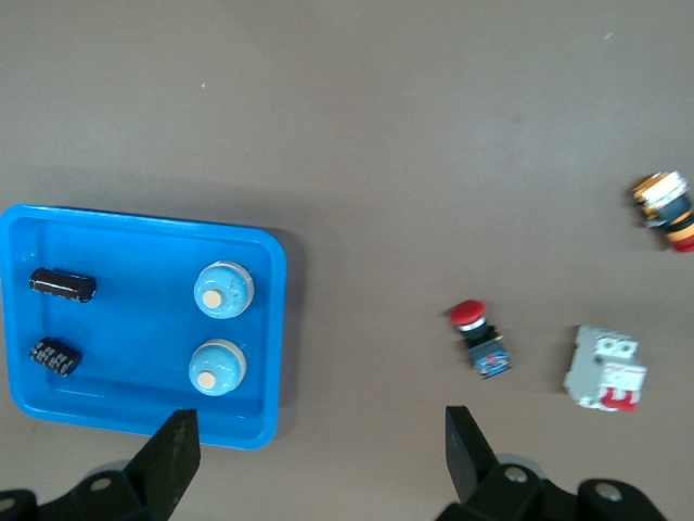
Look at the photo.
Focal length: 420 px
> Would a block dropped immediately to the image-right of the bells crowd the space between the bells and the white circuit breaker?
Yes
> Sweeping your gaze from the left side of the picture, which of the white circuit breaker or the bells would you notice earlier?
The bells
